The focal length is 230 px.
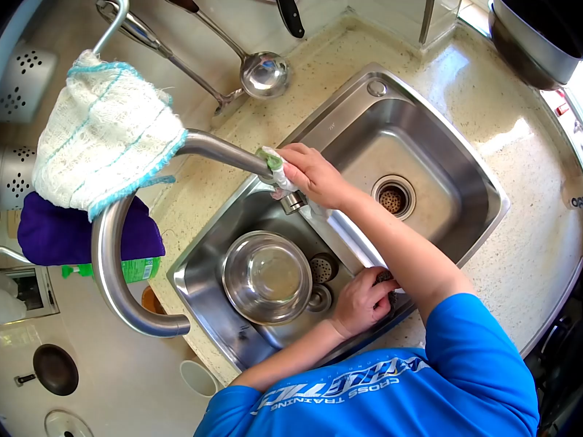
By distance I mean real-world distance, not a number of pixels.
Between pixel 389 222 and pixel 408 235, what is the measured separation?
32mm

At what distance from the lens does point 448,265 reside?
237 mm

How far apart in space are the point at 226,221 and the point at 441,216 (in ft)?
1.732

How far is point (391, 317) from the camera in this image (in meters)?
0.334

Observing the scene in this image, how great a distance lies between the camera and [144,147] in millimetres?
111

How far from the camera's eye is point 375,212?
289mm

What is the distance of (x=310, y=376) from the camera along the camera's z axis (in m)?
0.244

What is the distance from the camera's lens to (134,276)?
41.7 centimetres

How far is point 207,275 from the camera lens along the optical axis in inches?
22.23

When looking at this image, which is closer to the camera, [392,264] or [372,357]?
[372,357]

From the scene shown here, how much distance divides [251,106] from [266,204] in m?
0.237

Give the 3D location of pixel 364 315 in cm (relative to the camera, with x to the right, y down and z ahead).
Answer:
(11.4, 14.7, 30.8)

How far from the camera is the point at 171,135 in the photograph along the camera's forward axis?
0.116 metres

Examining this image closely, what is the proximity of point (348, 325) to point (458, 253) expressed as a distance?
0.291 meters

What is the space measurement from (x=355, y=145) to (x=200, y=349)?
62.6 cm

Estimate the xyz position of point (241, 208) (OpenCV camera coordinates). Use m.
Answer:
(-0.123, -0.027, 0.551)

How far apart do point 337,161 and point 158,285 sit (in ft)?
1.812

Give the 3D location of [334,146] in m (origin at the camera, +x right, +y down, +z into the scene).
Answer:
(0.100, -0.164, 0.491)

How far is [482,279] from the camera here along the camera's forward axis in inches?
11.44
